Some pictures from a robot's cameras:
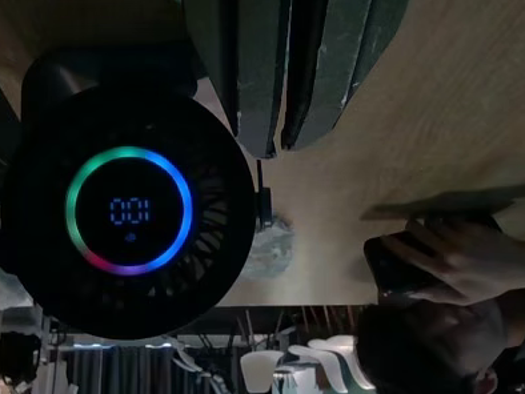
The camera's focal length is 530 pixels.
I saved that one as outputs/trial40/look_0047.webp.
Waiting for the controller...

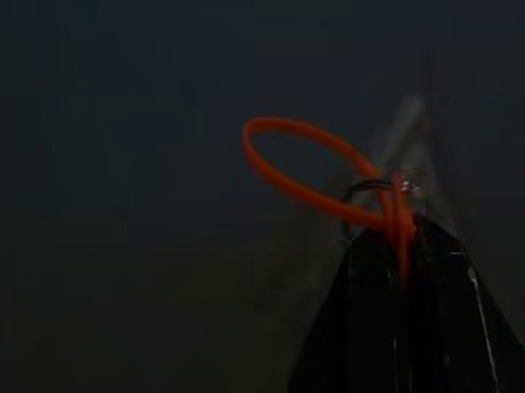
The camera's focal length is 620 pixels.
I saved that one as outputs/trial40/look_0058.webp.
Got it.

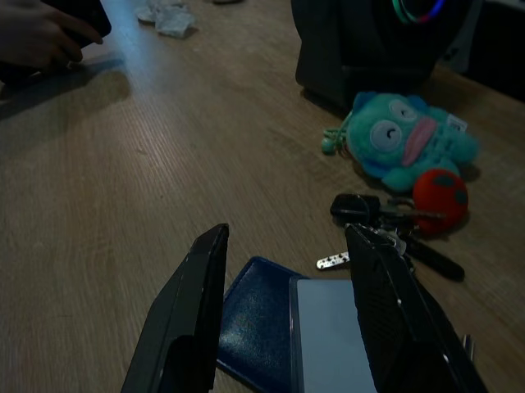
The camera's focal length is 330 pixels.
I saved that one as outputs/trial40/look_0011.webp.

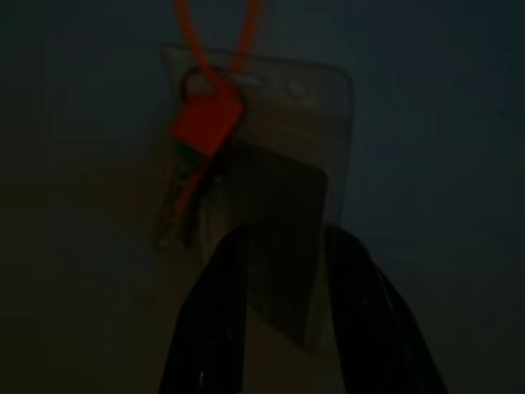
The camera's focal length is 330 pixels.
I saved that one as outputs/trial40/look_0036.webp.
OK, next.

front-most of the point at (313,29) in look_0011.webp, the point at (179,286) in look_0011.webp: the point at (179,286) in look_0011.webp
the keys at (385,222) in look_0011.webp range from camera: 229 mm
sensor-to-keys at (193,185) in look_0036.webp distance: 109 mm
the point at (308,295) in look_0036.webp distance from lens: 112 mm
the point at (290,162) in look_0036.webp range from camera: 95 mm
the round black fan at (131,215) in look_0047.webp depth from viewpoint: 268 mm
